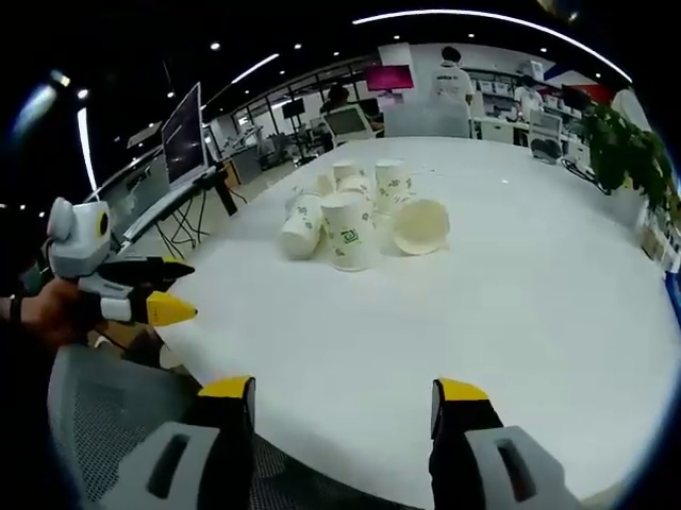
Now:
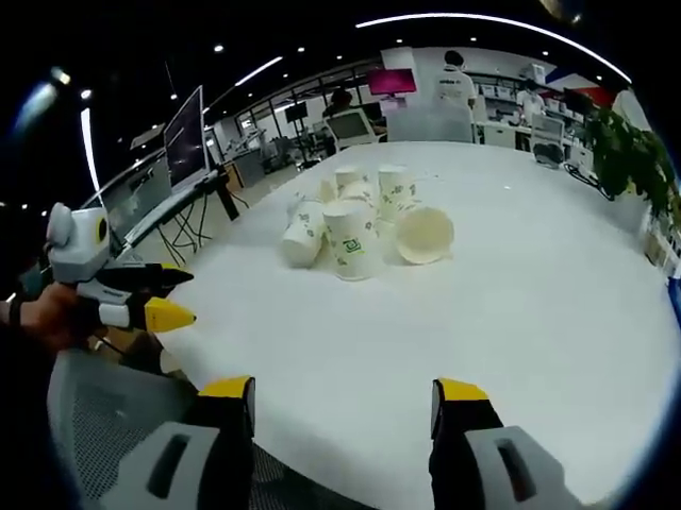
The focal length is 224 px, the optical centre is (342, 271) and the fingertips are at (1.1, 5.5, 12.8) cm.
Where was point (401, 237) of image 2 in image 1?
[398, 229]
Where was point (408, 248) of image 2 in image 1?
[404, 239]
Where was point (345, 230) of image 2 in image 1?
[343, 221]
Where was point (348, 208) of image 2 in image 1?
[346, 200]
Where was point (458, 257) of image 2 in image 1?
[454, 248]
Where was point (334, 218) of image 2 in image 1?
[332, 209]
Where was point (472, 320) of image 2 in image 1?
[469, 310]
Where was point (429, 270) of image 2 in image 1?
[426, 261]
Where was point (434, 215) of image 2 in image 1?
[430, 207]
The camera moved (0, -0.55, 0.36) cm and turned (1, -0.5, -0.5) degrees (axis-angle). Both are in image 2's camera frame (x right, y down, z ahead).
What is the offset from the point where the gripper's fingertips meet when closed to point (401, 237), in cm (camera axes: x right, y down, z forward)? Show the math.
Match in image 1: (398, 229)
Lens distortion: small
With the camera's turn undone = (398, 229) rotated by (-1, 0.5, 0.5) degrees = (400, 233)
Shift in y = 233 - 237 = -4 px, too small to triangulate
Depth by eye ~ 25.3 cm
Right of the camera ~ 7.0 cm
Down from the camera ~ -4.0 cm
Offset = (right, down, depth) - fingertips = (7.0, -4.0, 25.3) - (1.1, 5.5, 12.8) = (5.9, -9.5, 12.5) cm
Is that point where the fingertips would close? no
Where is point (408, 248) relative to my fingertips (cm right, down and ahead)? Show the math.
Match in image 1: (404, 239)
Lens distortion: small
With the camera's turn undone = (404, 239) rotated by (-1, 0.5, 0.5) degrees = (406, 243)
Shift in y = 243 - 248 = -5 px, too small to triangulate
Depth by eye ~ 25.9 cm
Right of the camera ~ 7.9 cm
Down from the camera ~ -2.9 cm
Offset = (right, down, depth) - fingertips = (7.9, -2.9, 25.9) - (1.1, 5.5, 12.8) = (6.8, -8.4, 13.1) cm
Is that point where the fingertips would close? no
